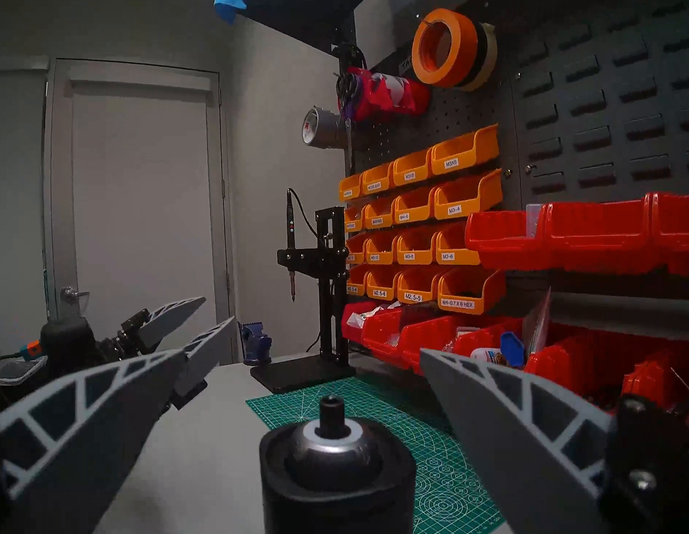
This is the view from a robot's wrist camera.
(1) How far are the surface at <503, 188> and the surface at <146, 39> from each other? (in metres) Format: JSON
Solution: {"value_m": 2.452}
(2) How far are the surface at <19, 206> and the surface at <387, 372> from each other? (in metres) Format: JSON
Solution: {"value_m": 2.251}
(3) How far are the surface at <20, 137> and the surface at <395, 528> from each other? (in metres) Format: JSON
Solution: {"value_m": 2.607}
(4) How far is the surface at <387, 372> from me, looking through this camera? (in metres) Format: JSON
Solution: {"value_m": 0.788}
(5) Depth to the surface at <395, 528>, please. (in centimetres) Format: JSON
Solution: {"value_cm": 11.8}
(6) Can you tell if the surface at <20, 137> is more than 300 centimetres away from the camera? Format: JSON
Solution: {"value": false}
